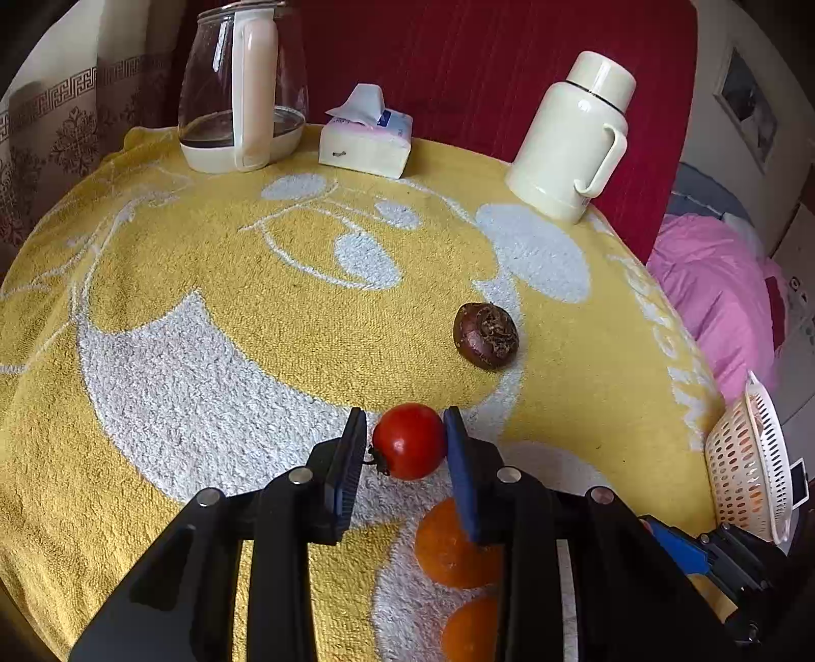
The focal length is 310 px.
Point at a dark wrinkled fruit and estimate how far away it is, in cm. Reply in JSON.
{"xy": [485, 334], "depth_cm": 16.8}
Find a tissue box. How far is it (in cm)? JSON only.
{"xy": [377, 150], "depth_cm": 28.0}
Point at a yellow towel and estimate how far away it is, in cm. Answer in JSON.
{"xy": [193, 329], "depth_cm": 14.6}
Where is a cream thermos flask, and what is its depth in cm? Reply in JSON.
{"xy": [570, 153], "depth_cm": 29.7}
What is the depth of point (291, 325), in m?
0.165
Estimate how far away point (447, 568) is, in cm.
8.7
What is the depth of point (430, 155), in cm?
37.1
